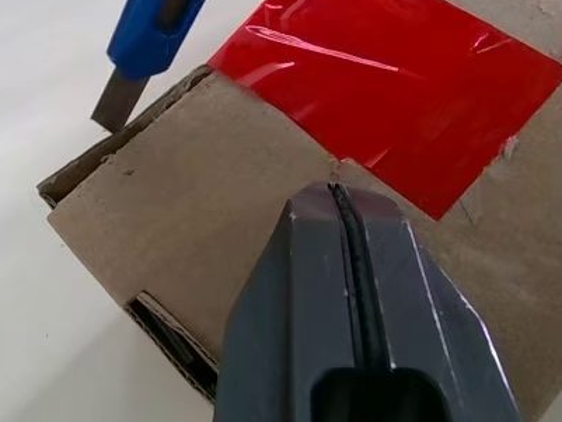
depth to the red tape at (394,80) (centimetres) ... 11.7
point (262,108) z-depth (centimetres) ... 11.7
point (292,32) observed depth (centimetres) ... 12.4
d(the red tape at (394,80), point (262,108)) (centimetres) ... 2.9
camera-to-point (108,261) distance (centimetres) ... 10.6
